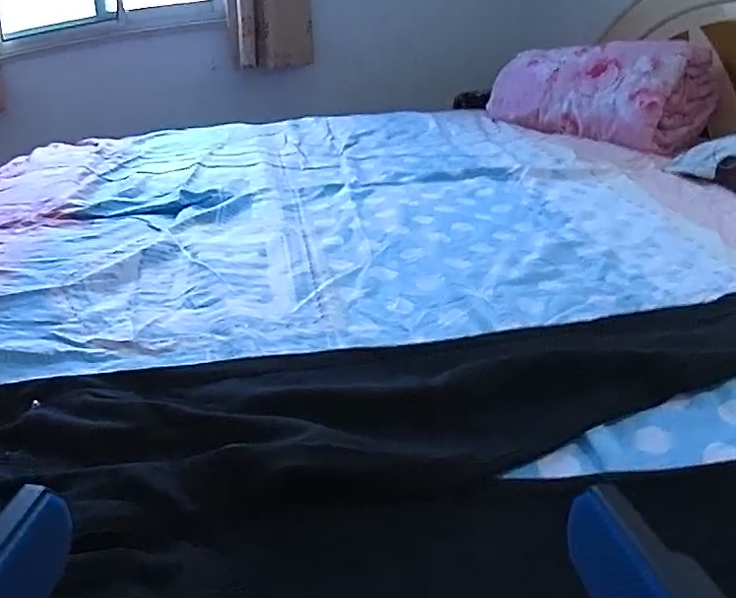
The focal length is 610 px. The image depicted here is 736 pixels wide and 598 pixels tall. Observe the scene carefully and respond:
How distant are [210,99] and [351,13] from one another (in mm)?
673

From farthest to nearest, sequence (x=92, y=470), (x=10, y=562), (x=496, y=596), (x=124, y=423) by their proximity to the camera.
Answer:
(x=124, y=423), (x=92, y=470), (x=496, y=596), (x=10, y=562)

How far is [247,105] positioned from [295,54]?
0.288 m

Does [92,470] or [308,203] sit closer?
[92,470]

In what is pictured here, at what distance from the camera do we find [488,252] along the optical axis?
0.726 meters

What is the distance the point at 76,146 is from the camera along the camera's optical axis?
4.596 feet

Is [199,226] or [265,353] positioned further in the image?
[199,226]

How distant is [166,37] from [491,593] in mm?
2319

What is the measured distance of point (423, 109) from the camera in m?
2.486

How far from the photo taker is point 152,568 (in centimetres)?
30.5

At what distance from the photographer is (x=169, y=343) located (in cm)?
54.9

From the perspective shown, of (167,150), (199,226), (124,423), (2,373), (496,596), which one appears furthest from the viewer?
(167,150)

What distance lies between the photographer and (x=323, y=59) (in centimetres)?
230.1

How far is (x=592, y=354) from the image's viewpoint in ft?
1.553

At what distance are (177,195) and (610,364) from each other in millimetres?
746

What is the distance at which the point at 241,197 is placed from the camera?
3.021 ft

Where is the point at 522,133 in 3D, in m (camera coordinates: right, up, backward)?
(0.369, 0.390, -1.356)

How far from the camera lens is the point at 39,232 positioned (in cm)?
79.1

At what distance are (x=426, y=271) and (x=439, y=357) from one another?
178 millimetres

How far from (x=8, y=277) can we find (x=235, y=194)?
0.408m

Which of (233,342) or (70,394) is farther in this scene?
(233,342)

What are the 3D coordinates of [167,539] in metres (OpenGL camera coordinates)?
(-0.119, -0.145, -0.328)

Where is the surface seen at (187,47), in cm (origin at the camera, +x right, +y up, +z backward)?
(-68.8, 99.2, -214.1)
